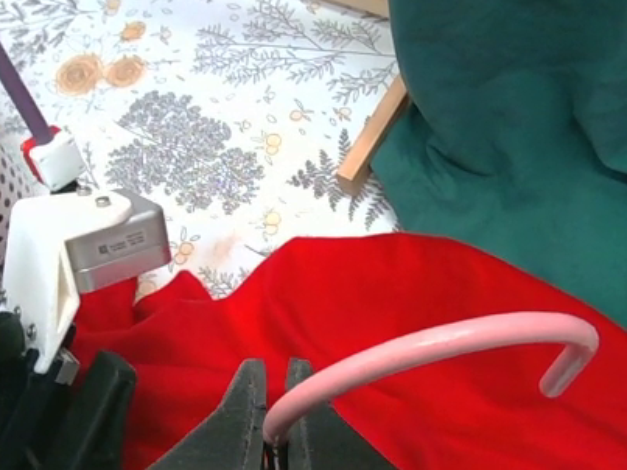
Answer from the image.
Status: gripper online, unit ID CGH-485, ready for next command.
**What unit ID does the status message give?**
The unit ID is CGH-485.

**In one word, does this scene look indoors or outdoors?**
Indoors

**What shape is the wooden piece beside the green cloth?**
A long, straight bar

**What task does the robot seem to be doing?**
Holding or moving a pink rod

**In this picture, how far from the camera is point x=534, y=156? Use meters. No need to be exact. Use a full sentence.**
From the viewpoint of this photo, point x=534, y=156 is 0.34 metres away.

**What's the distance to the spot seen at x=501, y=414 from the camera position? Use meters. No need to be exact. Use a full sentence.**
The estimated depth of the spot seen at x=501, y=414 from the camera is 0.28 metres.

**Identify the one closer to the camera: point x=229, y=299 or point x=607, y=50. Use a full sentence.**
Of point x=229, y=299 and point x=607, y=50, the shallower in depth is point x=607, y=50.

